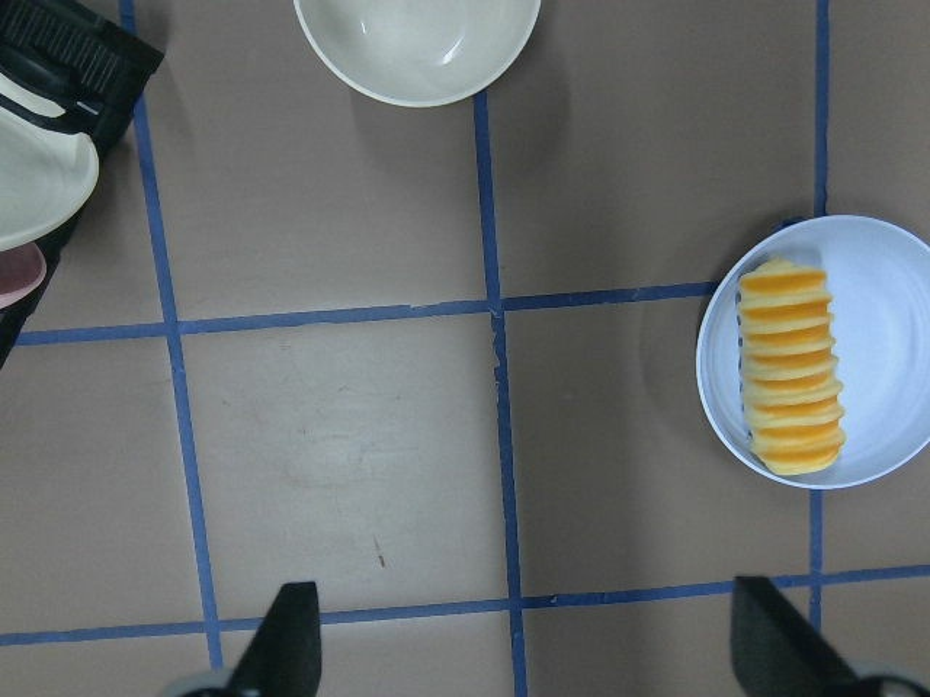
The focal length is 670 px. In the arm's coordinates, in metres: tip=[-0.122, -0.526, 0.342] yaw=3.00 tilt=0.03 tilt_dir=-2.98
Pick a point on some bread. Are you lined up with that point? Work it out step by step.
Bread: pixel (792, 407)
Where the gripper would land: (477, 379)
Gap right in the picture ≈ 0.216 m
Gap up in the picture ≈ -0.018 m
Picture right, in the arm's axes = (cos(yaw), sin(yaw)) = (cos(3.00), sin(3.00)) = (-0.990, 0.141)
Picture up, in the arm's axes = (-sin(yaw), cos(yaw)) = (-0.141, -0.990)
Move = gap right * picture right + gap up * picture up = 0.216 * (-0.990, 0.141) + (-0.018) * (-0.141, -0.990) = (-0.211, 0.048) m
New position = tip + move = (-0.122, -0.526) + (-0.211, 0.048) = (-0.333, -0.478) m
Length of the move = sqrt((-0.211)^2 + 0.048^2) = 0.216 m
Lined up (within 0.02 m)? 0.216 >= 0.02, so no
